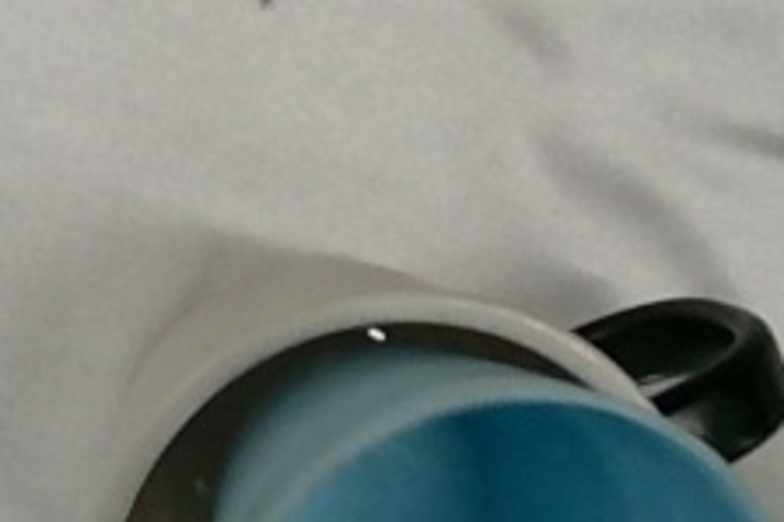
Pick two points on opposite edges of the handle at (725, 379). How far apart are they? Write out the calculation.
Actual size ~ 3.6 cm
Endpoints: (647, 306), (777, 429)
Size in the image = sqrt((777 - 647)**2 + (429 - 306)**2) = 179 px
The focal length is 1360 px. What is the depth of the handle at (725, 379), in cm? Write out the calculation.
Distance = focal length * actual size / size in the image = 1360 * 3.6 / 179 = 27.4 cm
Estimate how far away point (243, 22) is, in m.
0.273
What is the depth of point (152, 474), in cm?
22.3
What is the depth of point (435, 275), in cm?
28.2
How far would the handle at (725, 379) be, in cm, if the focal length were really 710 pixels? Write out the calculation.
Distance = focal length * actual size / size in the image = 710 * 3.6 / 179 = 14.3 cm
